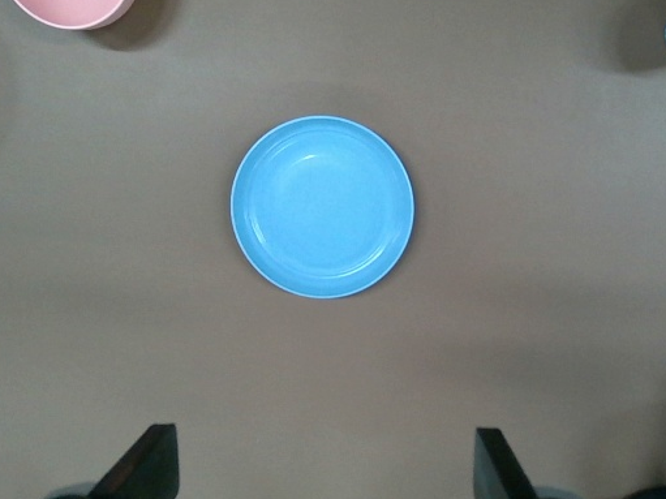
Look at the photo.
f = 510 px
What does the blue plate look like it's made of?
Probably plastic
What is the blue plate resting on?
A plain grey-brown surface
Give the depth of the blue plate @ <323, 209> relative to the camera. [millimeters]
565mm
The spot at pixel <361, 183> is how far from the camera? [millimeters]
556mm
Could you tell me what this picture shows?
A round blue plate lies on a plain grey-brown surface, with part of a pink dish at the top left and two dark gripper fingers at the bottom edge.
